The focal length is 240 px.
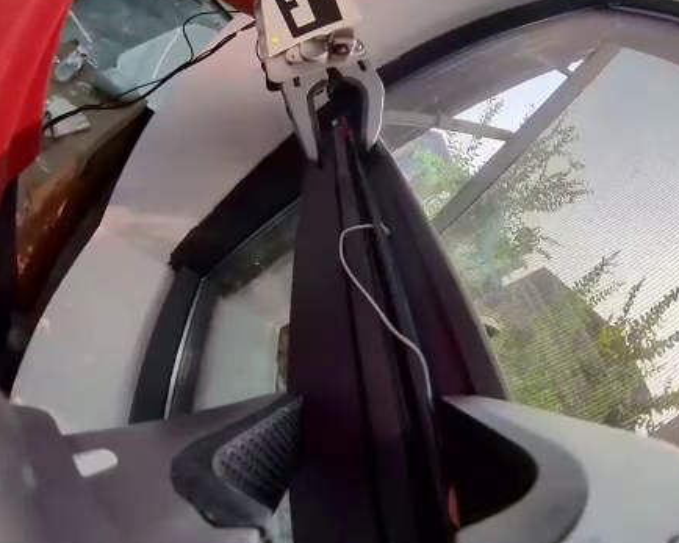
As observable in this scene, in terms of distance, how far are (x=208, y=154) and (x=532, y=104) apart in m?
0.74

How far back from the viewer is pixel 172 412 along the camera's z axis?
529mm

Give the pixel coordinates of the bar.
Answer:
(357, 346)

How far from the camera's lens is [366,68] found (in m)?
0.21

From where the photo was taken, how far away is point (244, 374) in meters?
0.74

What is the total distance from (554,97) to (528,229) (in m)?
0.33

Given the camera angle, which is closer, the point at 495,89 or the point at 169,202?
the point at 495,89

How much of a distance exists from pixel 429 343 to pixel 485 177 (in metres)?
0.57

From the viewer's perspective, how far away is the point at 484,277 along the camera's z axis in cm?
45.5

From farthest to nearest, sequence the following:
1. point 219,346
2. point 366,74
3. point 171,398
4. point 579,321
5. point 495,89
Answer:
point 219,346
point 171,398
point 495,89
point 579,321
point 366,74

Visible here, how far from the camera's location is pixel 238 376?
721 millimetres

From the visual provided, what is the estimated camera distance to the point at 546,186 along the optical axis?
0.37 m

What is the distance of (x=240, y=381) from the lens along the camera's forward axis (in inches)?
28.14

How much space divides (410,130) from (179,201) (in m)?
0.57

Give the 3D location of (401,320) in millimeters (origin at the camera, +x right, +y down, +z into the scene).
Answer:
(28, 22, 106)

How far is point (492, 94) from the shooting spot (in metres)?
0.38

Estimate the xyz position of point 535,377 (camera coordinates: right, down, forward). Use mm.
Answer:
(327, 181, 301)

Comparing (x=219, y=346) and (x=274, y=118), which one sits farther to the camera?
(x=219, y=346)
